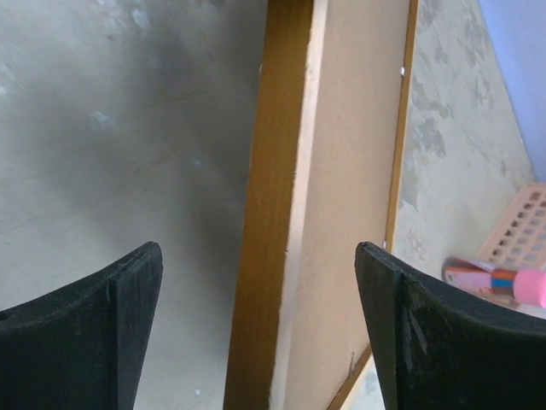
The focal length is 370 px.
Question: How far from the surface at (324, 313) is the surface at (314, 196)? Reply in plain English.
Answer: It's about 8 cm.

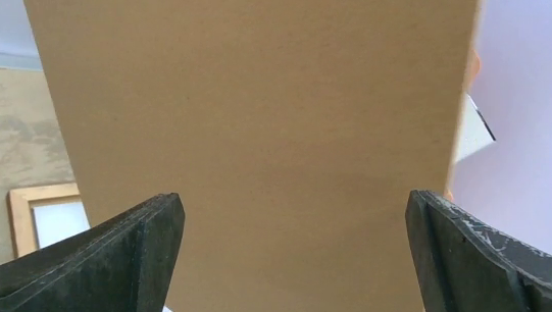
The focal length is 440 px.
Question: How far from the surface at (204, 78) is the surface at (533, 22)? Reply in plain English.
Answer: It's about 76 cm.

